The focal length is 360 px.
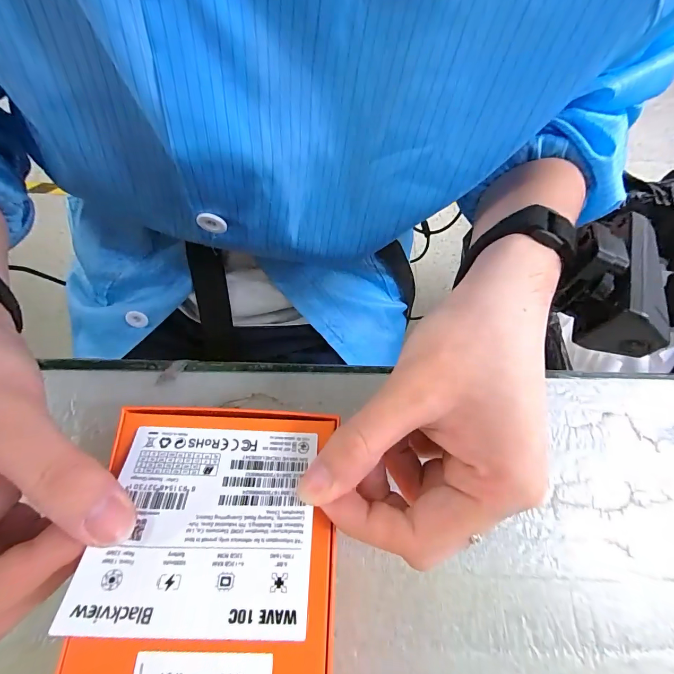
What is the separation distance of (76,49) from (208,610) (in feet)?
0.806

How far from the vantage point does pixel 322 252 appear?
262 millimetres

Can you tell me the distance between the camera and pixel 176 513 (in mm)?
136

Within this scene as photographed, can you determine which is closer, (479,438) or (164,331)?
(479,438)

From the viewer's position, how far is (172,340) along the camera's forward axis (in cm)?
36.5

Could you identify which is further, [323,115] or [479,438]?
[323,115]

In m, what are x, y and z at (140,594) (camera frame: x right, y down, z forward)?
(-0.066, 0.086, 0.119)

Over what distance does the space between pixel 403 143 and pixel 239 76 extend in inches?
3.54

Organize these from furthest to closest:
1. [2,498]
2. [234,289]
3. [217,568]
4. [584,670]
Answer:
1. [234,289]
2. [584,670]
3. [2,498]
4. [217,568]

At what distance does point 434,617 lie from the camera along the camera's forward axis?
0.181 metres

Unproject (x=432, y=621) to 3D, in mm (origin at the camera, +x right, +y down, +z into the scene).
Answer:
(49, 144, 180)

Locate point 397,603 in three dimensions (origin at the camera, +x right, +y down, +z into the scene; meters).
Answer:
(0.031, 0.137, 0.182)

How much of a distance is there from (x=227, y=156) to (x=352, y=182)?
0.074 meters

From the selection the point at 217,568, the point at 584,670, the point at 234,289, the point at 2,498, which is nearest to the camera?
the point at 217,568

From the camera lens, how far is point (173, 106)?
0.169 metres

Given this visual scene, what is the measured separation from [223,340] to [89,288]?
0.168 meters

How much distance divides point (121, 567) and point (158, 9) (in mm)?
214

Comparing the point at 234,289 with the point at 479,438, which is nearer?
the point at 479,438

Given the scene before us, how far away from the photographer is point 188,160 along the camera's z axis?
18.8 cm

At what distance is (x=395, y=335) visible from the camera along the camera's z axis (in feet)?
1.395

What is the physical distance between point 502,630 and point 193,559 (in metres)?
0.162

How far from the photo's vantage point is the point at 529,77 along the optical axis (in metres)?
0.164

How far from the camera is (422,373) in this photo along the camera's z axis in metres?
0.136
